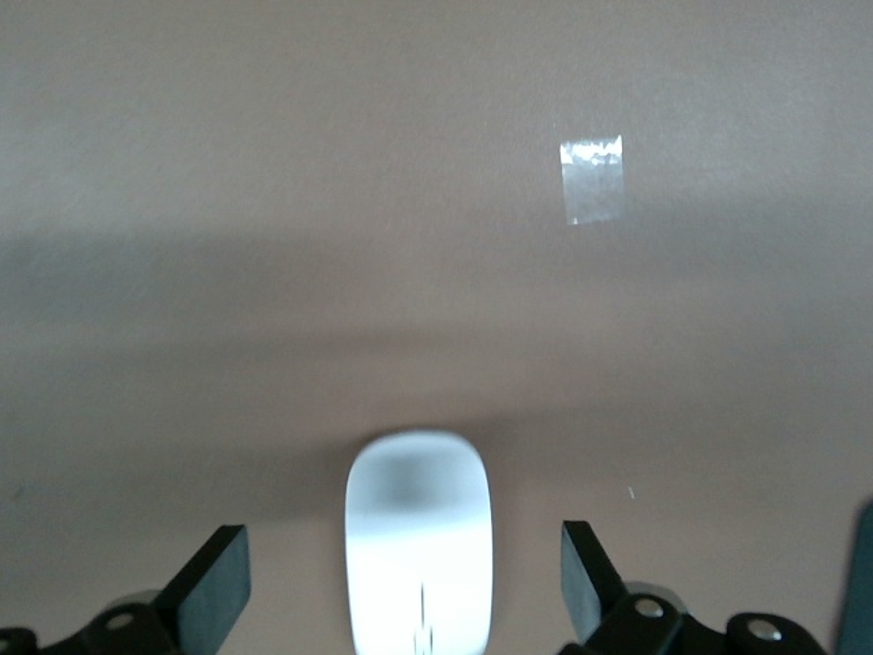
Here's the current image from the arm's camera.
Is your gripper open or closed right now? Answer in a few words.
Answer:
It is open.
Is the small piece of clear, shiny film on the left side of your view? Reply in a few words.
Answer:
No, it's on the right side.
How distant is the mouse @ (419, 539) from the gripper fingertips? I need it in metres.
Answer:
approximately 0.052 metres
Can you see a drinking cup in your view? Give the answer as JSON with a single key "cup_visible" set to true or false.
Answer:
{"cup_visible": false}
